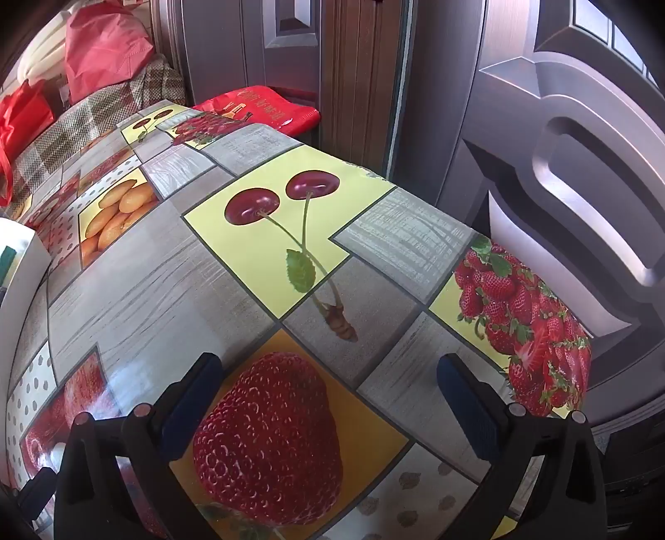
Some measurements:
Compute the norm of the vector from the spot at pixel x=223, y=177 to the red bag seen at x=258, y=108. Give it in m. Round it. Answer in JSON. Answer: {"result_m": 0.48}
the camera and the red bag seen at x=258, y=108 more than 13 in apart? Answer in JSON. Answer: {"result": true}
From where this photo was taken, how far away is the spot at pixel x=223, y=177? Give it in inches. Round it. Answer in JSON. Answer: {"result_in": 7}
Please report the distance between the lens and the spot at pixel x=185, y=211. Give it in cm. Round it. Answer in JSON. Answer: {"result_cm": 17}
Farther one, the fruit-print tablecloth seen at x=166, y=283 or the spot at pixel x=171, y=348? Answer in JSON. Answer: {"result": "fruit-print tablecloth seen at x=166, y=283"}
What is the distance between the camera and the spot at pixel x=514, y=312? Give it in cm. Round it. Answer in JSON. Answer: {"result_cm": 12}
